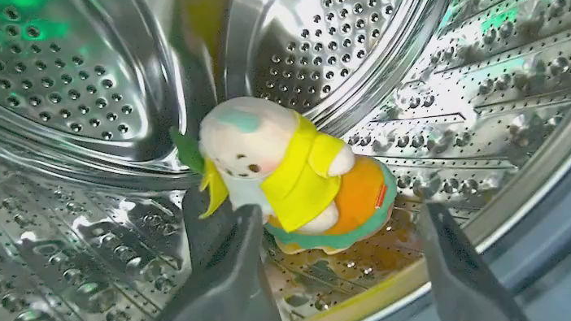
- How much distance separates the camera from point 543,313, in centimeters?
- Approx. 15.0 centimeters
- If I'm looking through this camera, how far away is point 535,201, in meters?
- Approx. 0.171 meters
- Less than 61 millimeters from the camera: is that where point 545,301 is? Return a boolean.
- False
